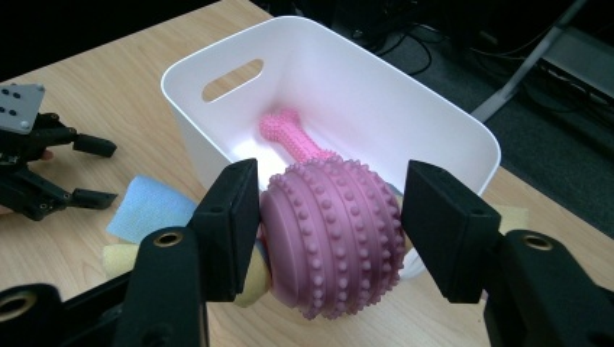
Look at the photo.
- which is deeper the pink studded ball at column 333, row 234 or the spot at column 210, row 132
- the spot at column 210, row 132
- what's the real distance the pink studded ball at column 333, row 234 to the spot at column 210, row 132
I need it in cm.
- around 30.0cm
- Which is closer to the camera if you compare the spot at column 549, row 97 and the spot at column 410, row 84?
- the spot at column 410, row 84
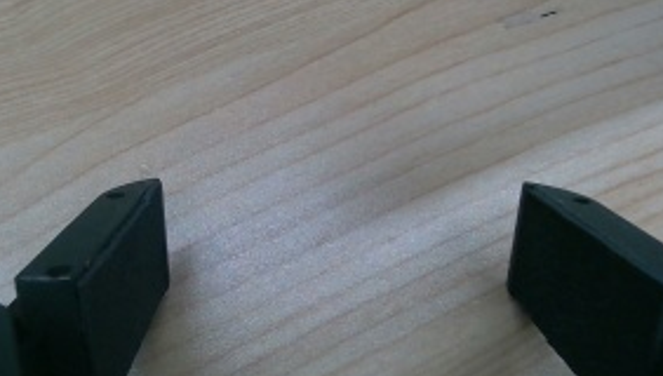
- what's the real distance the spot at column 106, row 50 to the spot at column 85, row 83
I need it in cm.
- around 1.2cm
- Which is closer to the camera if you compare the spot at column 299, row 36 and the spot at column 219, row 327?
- the spot at column 219, row 327
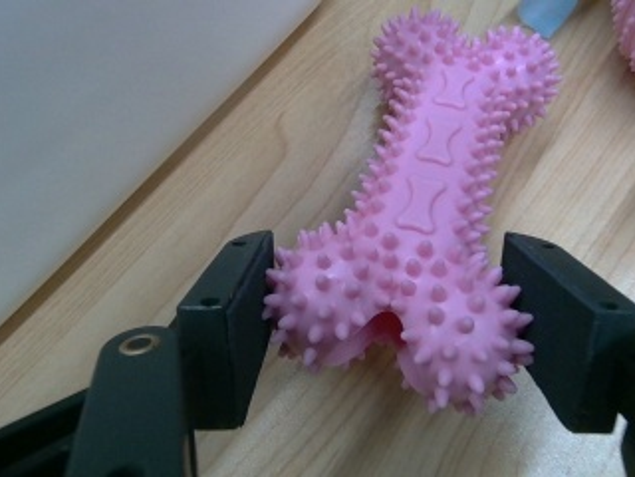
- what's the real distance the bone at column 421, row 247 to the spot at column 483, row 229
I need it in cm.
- around 1.7cm
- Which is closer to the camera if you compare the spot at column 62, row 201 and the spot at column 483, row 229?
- the spot at column 483, row 229
